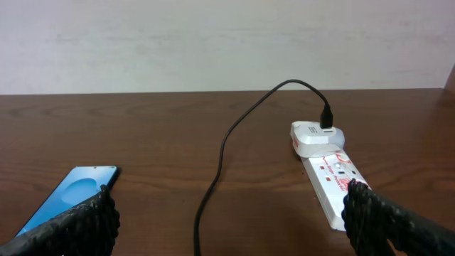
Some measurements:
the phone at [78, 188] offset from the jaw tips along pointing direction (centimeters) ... 18
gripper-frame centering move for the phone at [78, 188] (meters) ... left: 0.21; down: 0.14
